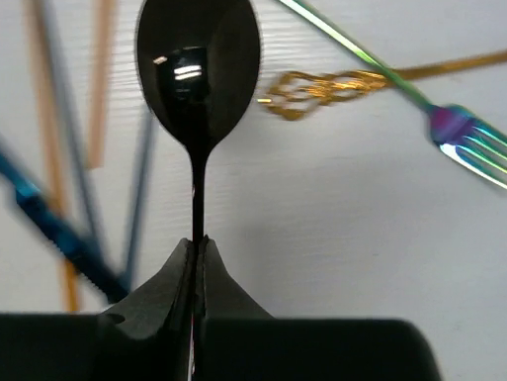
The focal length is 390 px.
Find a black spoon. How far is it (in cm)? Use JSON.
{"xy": [198, 44], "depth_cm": 11.7}
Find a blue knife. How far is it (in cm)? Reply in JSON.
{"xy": [81, 253], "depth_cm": 23.8}
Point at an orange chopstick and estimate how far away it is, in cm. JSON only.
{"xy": [43, 90], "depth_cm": 22.1}
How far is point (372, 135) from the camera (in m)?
0.209
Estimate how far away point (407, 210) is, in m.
0.215
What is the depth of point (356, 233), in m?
0.221
